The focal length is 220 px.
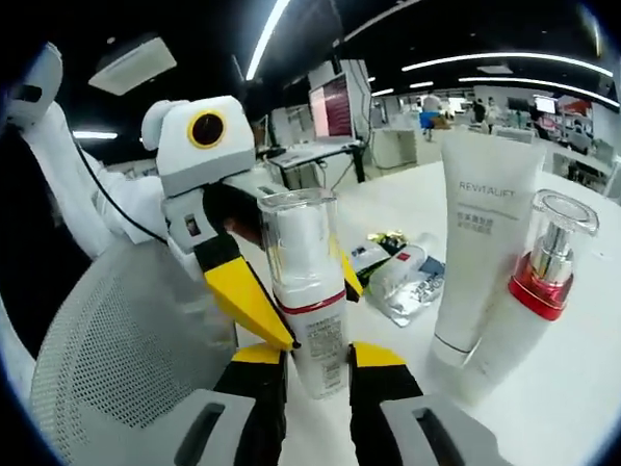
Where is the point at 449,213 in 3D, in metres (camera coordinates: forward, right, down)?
(0.111, 0.082, -0.012)

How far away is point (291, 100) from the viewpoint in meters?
4.615

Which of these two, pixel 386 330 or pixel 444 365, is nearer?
pixel 444 365

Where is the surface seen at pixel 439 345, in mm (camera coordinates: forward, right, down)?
(149, 112, 98)

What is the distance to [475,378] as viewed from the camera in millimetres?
99

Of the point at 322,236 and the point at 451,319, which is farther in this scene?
the point at 451,319

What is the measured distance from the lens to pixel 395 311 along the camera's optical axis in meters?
0.224

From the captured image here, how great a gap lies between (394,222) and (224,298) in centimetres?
38.7

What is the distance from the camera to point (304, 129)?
15.377 feet

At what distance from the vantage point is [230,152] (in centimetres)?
14.6

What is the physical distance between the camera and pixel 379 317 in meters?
0.227

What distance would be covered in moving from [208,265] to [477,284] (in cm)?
15.2

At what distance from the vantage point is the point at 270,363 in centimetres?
8.0

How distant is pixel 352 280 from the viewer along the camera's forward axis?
11.1 centimetres

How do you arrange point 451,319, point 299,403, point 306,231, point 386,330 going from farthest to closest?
point 386,330
point 299,403
point 451,319
point 306,231

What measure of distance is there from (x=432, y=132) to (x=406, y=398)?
2991mm

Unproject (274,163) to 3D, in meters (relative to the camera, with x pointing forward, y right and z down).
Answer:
(0.745, -0.130, -0.245)

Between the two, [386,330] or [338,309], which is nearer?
[338,309]

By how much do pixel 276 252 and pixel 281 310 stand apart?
0.082ft

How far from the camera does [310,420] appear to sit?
13.8 centimetres

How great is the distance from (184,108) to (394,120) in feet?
11.903

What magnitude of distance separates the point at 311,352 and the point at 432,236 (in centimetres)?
26.8

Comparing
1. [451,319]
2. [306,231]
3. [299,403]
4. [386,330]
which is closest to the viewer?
[306,231]
